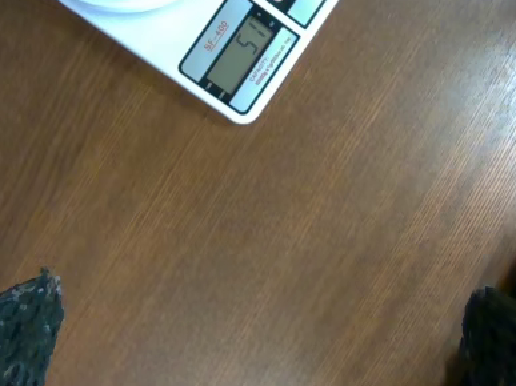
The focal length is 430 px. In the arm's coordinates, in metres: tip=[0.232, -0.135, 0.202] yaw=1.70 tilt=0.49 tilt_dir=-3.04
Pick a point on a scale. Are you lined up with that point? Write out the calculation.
Scale: pixel (218, 13)
Going straight down, the gripper lands at: (263, 212)
Gap right in the picture ≈ -0.032 m
Gap up in the picture ≈ 0.134 m
Picture right, in the arm's axes = (cos(yaw), sin(yaw)) = (cos(1.70), sin(1.70)) = (-0.129, 0.992)
Picture up, in the arm's axes = (-sin(yaw), cos(yaw)) = (-0.992, -0.129)
Move = gap right × picture right + gap up × picture up = -0.032 × (-0.129, 0.992) + 0.134 × (-0.992, -0.129) = (-0.129, -0.049) m
New position = tip + move = (0.232, -0.135) + (-0.129, -0.049) = (0.103, -0.184) m
Distance to move = √((-0.129)² + (-0.049)²) = 0.138 m
Lined up (within 0.02 m)? 0.138 ≥ 0.02, so no
